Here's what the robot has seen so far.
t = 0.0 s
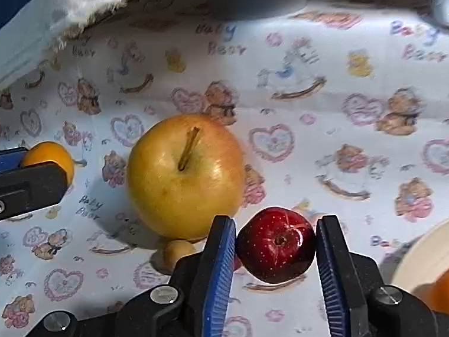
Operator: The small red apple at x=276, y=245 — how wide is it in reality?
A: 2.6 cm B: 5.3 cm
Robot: A
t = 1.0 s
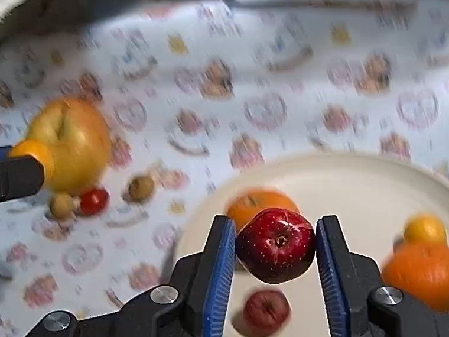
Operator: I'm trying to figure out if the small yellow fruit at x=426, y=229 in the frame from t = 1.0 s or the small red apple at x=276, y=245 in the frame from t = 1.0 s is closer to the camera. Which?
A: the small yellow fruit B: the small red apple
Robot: B
